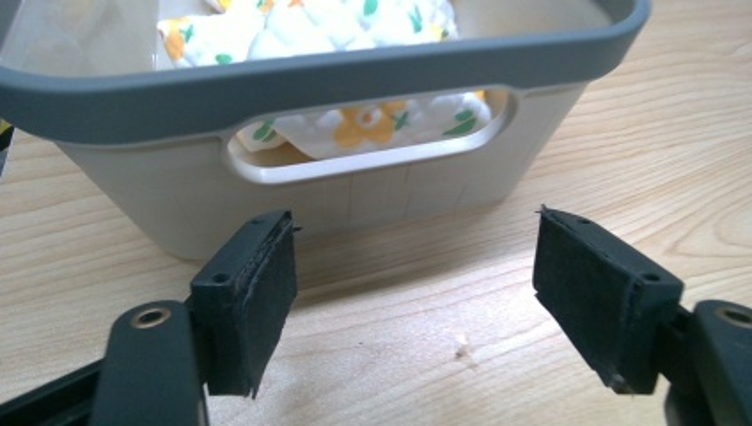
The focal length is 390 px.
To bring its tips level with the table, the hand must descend 4.7 cm.
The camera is 14.3 cm above the table.
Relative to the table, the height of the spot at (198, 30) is 5.0 cm.
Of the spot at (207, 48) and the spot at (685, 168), the spot at (207, 48) is higher.
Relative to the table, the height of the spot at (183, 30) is 4.9 cm.
